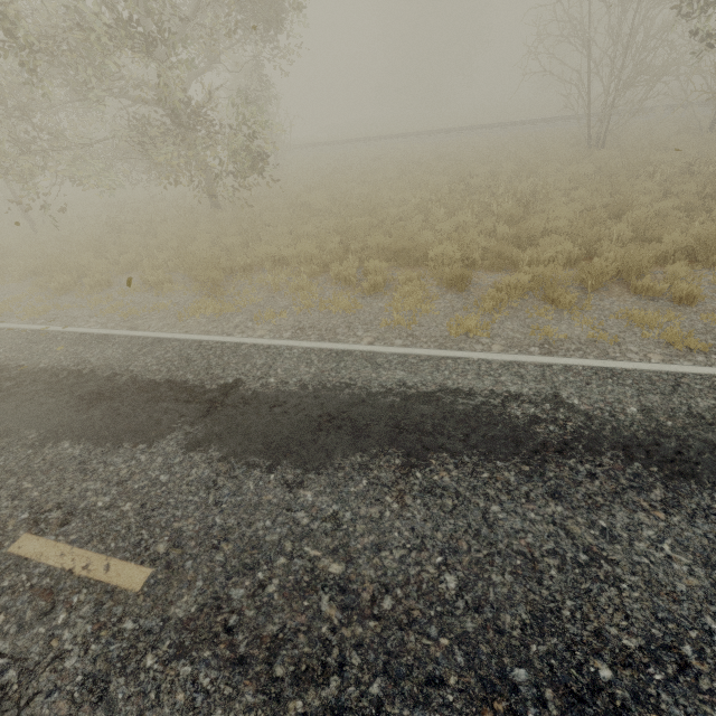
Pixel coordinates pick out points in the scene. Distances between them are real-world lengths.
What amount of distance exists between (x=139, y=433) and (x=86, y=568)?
160 cm

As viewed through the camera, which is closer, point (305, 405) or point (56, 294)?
point (305, 405)

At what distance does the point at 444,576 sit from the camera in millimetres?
2693

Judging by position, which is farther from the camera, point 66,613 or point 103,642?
point 66,613

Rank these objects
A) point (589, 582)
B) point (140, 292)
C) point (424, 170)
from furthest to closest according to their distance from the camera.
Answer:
1. point (424, 170)
2. point (140, 292)
3. point (589, 582)

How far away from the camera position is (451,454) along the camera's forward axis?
3611 millimetres

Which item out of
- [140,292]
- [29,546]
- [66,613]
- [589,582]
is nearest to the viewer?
[589,582]

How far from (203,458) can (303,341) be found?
2.50 metres

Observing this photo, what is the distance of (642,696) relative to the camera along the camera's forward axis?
207cm

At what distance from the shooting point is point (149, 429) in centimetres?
438

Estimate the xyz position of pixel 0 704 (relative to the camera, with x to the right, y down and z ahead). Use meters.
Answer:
(-2.36, 2.29, 2.37)

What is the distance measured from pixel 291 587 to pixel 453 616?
3.94 ft

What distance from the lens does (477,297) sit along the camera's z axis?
6.77 m

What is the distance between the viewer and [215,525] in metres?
3.24

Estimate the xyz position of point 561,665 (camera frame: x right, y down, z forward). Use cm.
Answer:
(126, 190, 222)

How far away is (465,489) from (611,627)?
4.18 ft

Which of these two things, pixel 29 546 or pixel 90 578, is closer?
pixel 90 578

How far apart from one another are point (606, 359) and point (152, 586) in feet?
18.3

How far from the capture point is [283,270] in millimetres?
9125

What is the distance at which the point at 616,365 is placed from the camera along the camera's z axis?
4.57m

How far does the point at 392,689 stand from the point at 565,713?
0.99 metres

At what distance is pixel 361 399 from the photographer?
445cm
